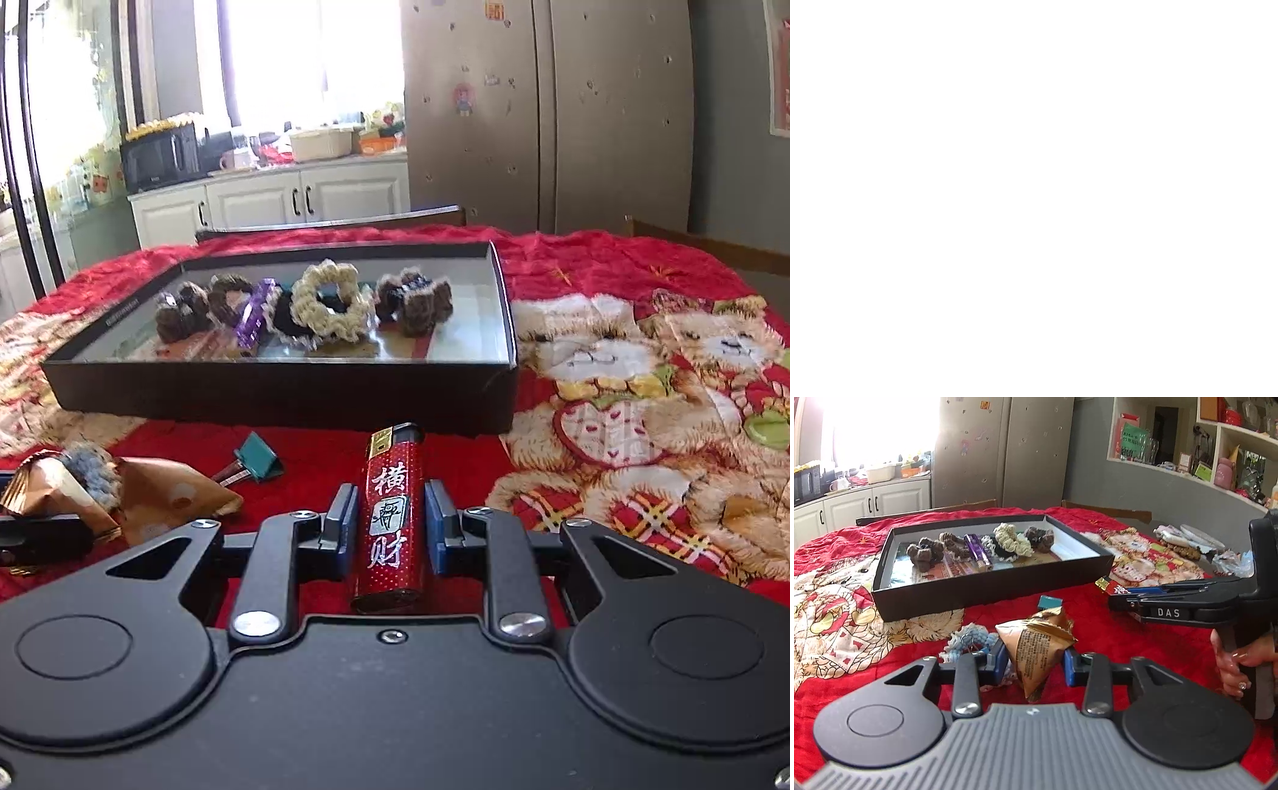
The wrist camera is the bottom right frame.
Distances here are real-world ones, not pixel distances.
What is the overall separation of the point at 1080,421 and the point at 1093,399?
213 millimetres

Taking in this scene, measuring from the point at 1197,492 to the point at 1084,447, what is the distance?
0.897 meters

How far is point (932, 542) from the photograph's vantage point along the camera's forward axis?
0.303m

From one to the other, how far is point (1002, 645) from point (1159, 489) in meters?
1.180

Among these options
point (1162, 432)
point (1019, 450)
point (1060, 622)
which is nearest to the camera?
point (1060, 622)

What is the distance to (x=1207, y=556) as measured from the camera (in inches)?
23.85

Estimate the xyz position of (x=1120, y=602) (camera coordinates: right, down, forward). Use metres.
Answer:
(0.089, 0.013, 0.221)

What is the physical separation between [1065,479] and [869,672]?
1745mm

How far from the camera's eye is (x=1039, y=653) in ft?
0.426

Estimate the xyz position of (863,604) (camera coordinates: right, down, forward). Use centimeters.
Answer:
(-21.4, 1.9, 22.3)

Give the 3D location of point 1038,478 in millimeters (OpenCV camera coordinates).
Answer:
(28, -757, 1415)

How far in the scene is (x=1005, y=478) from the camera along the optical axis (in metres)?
1.317

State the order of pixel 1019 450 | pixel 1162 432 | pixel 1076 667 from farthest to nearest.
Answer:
pixel 1162 432
pixel 1019 450
pixel 1076 667

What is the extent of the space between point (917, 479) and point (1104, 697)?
1.766m

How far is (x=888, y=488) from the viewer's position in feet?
4.186

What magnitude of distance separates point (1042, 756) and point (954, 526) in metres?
0.416

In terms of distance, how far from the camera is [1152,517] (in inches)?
39.99

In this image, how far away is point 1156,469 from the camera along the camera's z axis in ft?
3.042

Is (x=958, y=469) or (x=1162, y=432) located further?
(x=1162, y=432)

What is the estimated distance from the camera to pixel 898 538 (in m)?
0.349

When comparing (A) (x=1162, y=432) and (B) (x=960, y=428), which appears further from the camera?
(A) (x=1162, y=432)

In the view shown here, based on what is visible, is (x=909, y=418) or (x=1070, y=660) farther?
(x=909, y=418)

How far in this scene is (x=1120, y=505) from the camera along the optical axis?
1.217 m
